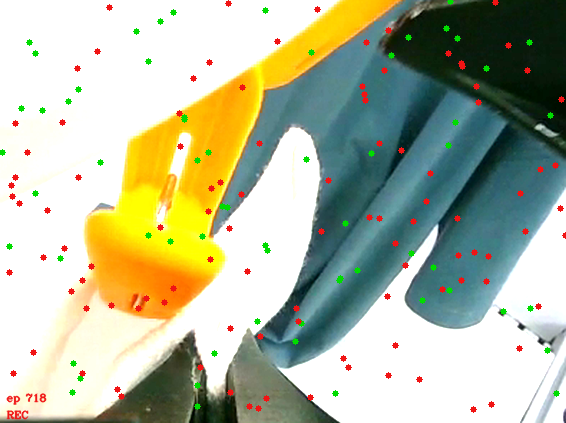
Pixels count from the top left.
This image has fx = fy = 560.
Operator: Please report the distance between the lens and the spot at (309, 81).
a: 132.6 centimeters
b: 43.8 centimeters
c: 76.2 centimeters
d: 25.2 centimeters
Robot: b
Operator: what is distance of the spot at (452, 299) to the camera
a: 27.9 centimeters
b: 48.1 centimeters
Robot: b
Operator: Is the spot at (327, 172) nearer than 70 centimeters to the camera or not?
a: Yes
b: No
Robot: a
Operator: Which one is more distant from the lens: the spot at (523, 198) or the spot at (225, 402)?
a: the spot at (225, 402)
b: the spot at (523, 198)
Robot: b
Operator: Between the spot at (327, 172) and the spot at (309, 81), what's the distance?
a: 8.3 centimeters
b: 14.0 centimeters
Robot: a
